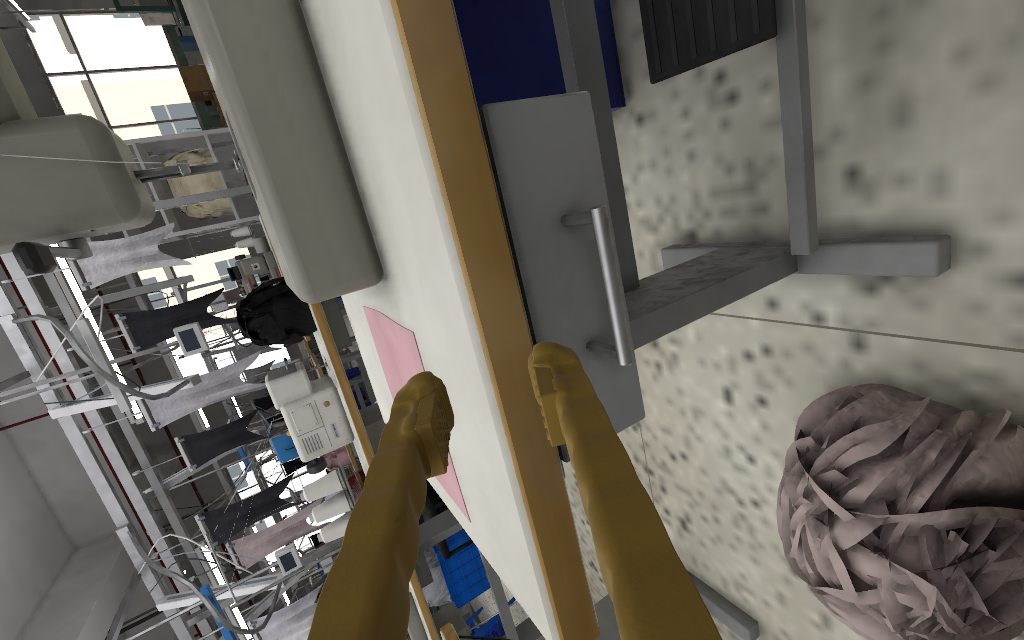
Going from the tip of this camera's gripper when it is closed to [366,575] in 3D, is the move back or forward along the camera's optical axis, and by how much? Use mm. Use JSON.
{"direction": "back", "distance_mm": 90}

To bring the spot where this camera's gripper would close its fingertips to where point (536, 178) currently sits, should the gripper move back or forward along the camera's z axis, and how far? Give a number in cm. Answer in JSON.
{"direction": "forward", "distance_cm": 10.5}

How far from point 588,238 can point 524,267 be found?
0.175 feet

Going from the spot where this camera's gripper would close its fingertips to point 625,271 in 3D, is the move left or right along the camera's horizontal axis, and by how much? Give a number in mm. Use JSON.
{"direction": "right", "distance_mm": 200}

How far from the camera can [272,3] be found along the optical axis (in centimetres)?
33.2

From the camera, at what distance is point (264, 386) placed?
9.540 ft

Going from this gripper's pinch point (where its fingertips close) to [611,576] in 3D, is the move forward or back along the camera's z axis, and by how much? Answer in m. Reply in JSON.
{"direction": "back", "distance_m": 0.099}

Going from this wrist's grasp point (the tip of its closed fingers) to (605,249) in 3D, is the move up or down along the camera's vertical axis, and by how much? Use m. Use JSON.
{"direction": "up", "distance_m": 0.068}

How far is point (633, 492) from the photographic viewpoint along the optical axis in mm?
86

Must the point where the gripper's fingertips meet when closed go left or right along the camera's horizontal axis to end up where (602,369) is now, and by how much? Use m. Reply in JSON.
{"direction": "right", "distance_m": 0.073}

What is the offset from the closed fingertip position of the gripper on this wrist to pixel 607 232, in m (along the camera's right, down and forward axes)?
(0.064, -0.078, 0.087)

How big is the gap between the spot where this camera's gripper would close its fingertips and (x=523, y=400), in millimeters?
112

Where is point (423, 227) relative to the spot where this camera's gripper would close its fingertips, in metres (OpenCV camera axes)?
(-0.046, -0.083, 0.101)

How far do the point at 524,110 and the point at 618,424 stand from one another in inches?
8.91

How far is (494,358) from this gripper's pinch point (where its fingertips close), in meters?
0.095

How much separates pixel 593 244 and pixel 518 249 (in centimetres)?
5.9

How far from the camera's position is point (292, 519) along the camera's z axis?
132.84 inches

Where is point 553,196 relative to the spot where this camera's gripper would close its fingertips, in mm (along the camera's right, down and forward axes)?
(35, -105, 112)

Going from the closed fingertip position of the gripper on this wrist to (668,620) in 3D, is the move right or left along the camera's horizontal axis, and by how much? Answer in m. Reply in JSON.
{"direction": "right", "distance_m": 0.029}

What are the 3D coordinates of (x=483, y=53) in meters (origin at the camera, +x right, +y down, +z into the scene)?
(-0.056, -0.519, 0.869)
